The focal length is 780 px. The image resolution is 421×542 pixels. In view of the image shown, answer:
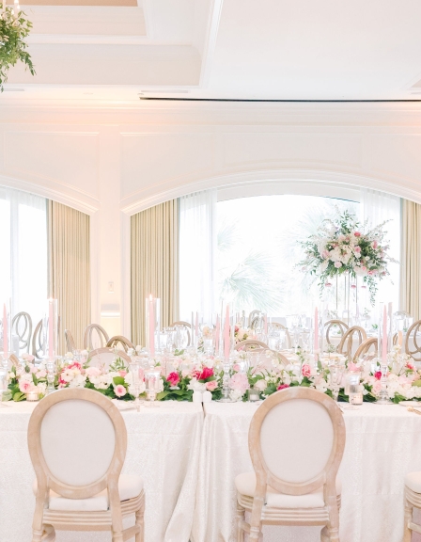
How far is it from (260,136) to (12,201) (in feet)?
11.7

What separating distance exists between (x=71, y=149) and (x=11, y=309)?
2.35 meters

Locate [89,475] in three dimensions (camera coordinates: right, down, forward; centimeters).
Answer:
(-58, 98, 371)

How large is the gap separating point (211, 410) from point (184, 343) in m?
2.92

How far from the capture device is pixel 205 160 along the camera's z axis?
10.4 meters

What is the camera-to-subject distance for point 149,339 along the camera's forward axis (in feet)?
16.0

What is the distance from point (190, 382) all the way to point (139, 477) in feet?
2.77

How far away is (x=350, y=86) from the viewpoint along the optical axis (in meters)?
9.11

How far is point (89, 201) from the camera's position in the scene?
10400mm

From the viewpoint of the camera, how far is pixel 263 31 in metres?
6.92

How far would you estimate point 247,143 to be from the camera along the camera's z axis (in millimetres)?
10452

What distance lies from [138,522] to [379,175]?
743 cm

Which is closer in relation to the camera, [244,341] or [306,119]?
[244,341]

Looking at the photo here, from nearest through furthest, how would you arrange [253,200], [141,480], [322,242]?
[141,480] < [322,242] < [253,200]

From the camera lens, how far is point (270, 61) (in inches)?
315

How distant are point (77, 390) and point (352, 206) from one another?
894 centimetres

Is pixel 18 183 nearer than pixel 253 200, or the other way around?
pixel 18 183

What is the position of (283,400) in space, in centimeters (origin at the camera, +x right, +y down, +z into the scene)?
(35, 63, 377)

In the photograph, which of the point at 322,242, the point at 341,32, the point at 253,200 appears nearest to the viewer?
the point at 341,32

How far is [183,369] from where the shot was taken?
15.7ft

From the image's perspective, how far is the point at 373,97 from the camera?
381 inches

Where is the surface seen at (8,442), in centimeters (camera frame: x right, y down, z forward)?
(-111, 95, 429)

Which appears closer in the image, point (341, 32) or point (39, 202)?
point (341, 32)
